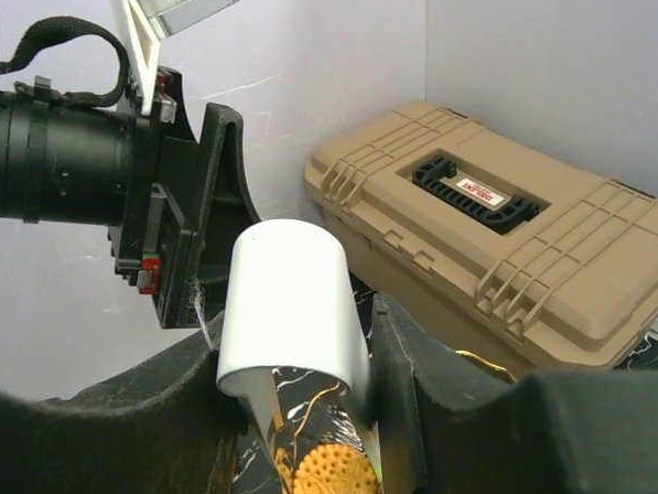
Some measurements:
(1) For this image, is the camera closer to the spot at 50,334 or not, when compared with the spot at 186,447? True or false?
Solution: False.
(2) what depth is the spot at 213,90 at
Use inches. Round it.
Solution: 22
(3) The spot at 82,352 or the spot at 300,279: which one is nearer the camera?
Solution: spot at 300,279
(4) Depth of the spot at 320,304 from the viewer? Use inches. Round it.
Solution: 4
(5) how far the spot at 186,447 from the spot at 213,90
Use inches. Round it.
Solution: 21
(6) how far the spot at 50,334 from the spot at 320,304
Use inches. Round it.
Solution: 23
